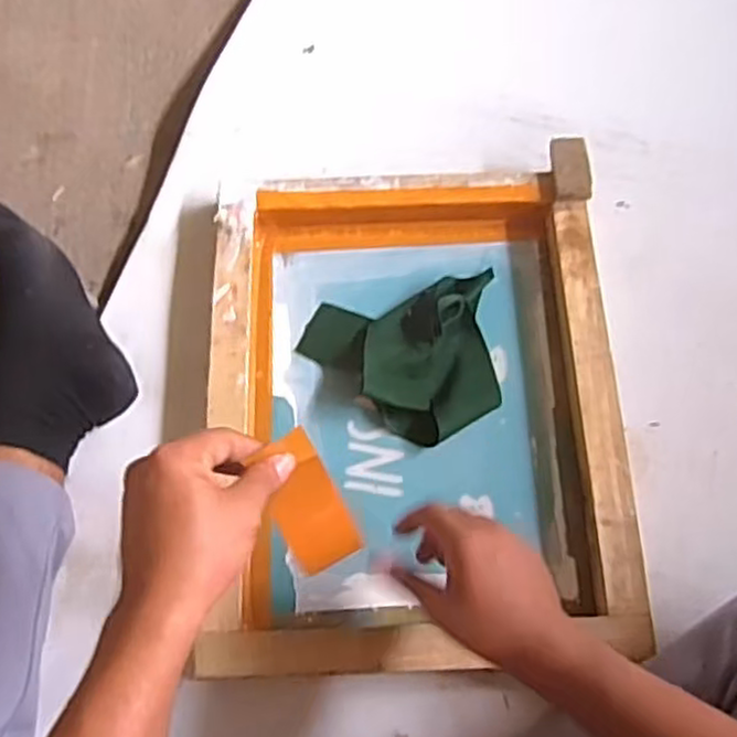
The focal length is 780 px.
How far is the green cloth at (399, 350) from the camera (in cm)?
75.1
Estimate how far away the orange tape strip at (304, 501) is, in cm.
52.1
